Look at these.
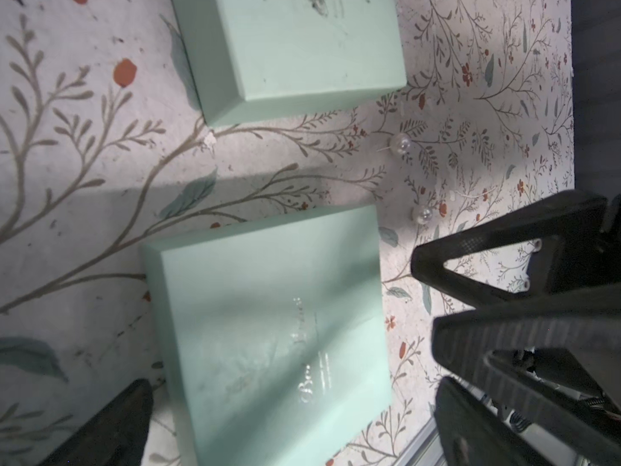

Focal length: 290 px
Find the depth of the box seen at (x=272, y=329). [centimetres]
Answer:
9.7
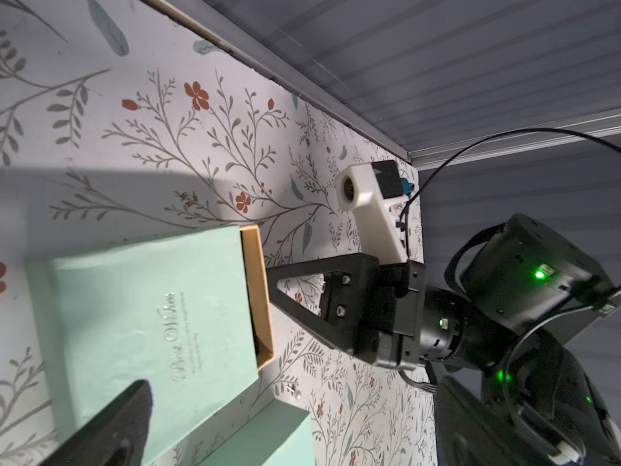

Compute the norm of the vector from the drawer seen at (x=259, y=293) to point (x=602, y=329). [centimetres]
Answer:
70.1
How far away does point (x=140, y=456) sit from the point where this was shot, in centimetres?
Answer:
8.5
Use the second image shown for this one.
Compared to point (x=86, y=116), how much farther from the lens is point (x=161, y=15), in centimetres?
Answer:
3.7
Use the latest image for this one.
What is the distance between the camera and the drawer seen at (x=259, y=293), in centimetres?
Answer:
18.6
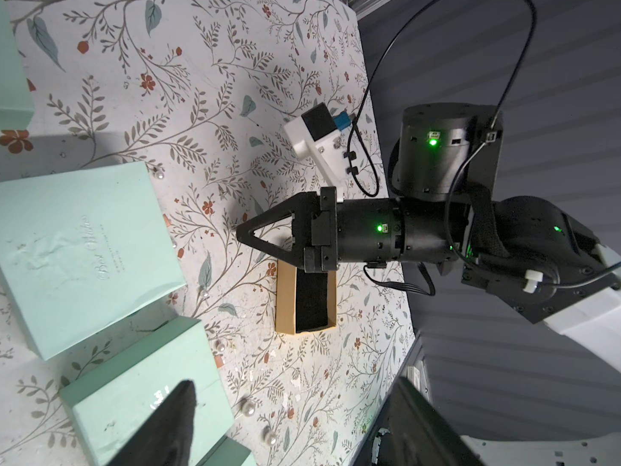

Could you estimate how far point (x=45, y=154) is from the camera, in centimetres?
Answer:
18.1
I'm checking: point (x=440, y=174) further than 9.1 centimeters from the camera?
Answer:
Yep.
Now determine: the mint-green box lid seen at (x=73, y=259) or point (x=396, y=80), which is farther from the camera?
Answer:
point (x=396, y=80)
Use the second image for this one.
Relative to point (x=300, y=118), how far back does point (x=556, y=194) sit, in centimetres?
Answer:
30.8
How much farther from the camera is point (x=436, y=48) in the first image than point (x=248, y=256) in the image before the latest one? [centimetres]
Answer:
4.1
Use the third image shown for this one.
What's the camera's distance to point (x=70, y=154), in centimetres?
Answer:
19.2
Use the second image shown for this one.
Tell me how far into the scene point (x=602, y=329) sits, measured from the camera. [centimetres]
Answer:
57.2
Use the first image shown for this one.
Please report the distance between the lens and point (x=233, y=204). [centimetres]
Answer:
12.5
